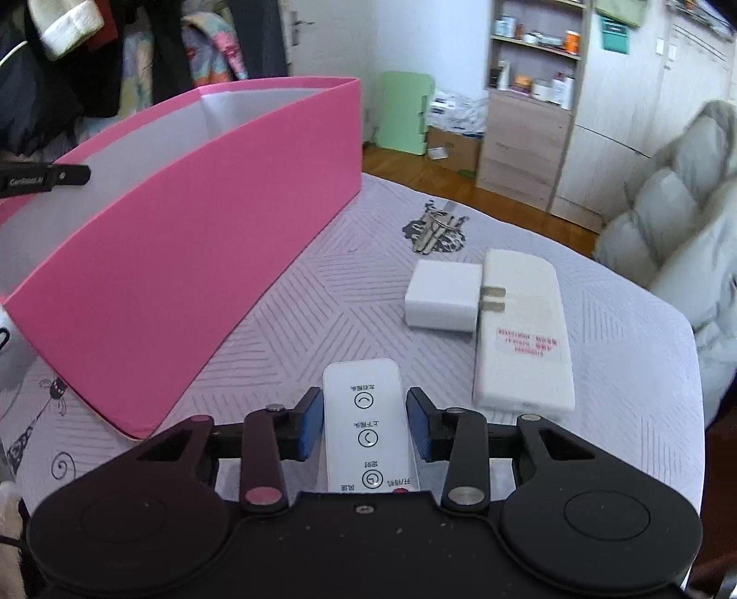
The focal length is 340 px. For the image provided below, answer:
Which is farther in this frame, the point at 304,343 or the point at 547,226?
the point at 547,226

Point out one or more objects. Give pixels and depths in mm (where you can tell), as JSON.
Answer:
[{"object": "pink box", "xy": [184, 258], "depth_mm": 145}, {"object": "slim white remote", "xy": [366, 424], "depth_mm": 128}, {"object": "white charger plug", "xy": [442, 302], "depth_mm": 183}, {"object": "padded jacket", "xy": [682, 217]}, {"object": "grey patterned bedspread", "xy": [622, 369], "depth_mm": 175}]

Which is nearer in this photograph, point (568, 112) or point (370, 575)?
point (370, 575)

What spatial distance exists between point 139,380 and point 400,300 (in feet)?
0.52

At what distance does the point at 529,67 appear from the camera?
1297mm

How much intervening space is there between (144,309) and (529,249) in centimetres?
26.6

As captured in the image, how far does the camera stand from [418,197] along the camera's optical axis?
0.986 ft

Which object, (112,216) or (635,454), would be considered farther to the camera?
(635,454)

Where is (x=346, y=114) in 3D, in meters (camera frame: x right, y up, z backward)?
(-0.014, 0.158, -0.231)

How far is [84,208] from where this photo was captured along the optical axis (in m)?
0.22

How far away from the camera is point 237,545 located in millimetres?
43

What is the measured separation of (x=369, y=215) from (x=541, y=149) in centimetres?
168.3

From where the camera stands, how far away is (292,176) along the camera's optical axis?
0.662 feet

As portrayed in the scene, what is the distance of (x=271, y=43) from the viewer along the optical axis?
0.68 meters

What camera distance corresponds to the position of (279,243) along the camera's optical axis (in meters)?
0.22

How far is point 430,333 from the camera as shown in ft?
0.65

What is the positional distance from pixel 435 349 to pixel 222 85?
13.16 inches

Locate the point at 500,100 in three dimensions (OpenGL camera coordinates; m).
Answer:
(0.700, 1.127, -1.409)
